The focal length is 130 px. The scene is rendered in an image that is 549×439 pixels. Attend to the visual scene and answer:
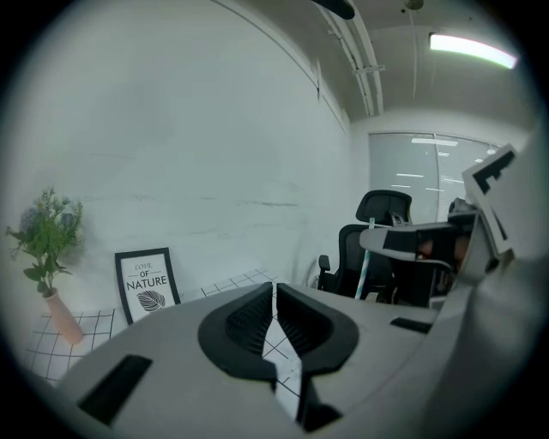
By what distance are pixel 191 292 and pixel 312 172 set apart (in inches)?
38.19

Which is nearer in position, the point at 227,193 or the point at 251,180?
the point at 227,193

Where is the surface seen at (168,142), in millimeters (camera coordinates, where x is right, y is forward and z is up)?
(-305, 280, 221)

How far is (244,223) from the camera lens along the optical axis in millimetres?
525

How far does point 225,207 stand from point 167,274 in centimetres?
28.5

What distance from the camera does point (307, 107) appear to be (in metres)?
0.761

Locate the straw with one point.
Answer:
(364, 267)

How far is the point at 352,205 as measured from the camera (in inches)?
76.98

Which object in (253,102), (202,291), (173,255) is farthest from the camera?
(253,102)

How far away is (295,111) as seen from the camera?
0.668 metres

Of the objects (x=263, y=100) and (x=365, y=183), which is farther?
(x=365, y=183)

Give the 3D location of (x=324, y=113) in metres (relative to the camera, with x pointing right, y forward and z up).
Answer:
(0.478, 0.981, 1.003)

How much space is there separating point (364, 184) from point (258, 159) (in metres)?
2.030

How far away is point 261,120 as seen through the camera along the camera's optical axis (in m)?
0.502

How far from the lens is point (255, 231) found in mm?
571

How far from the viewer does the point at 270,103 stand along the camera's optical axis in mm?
522

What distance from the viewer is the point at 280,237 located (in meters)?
0.707

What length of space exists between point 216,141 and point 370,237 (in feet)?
1.628
